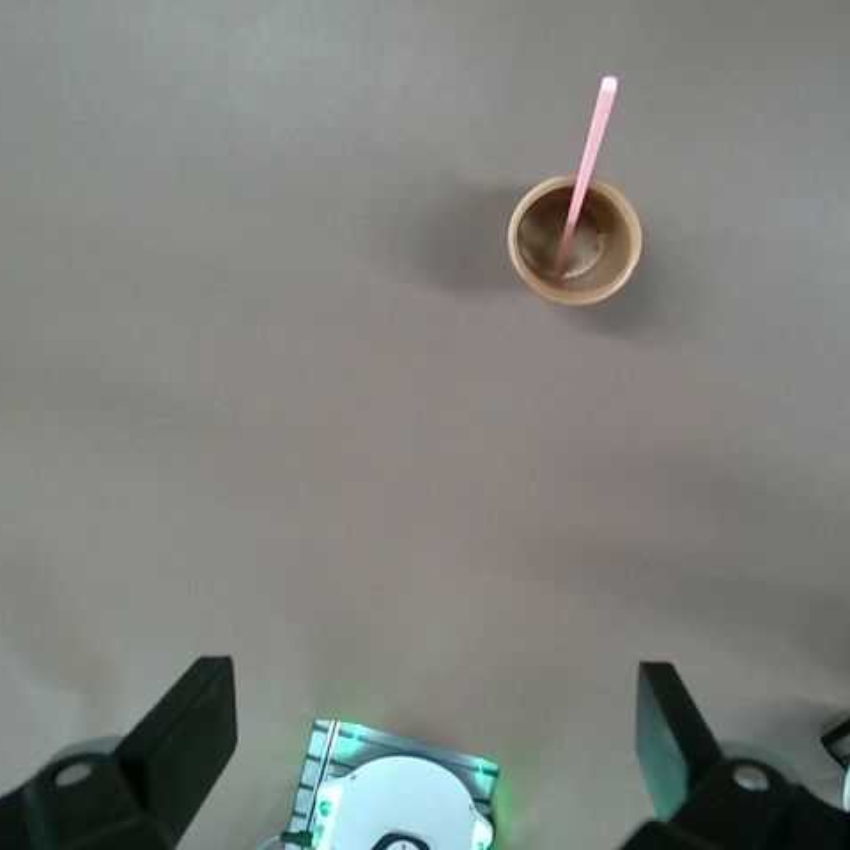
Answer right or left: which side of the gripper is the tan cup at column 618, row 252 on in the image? right
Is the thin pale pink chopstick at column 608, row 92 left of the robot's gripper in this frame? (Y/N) N
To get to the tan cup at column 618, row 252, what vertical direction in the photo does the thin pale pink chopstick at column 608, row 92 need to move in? down
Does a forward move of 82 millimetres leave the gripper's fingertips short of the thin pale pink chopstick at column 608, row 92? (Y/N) Y
